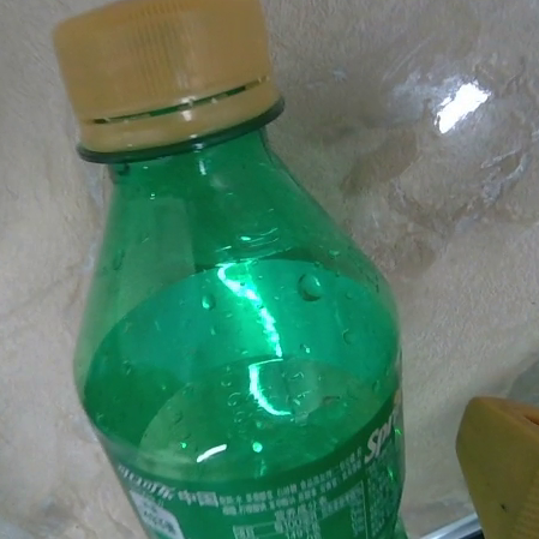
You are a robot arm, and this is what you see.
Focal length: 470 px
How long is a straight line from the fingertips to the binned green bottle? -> 0.026 meters
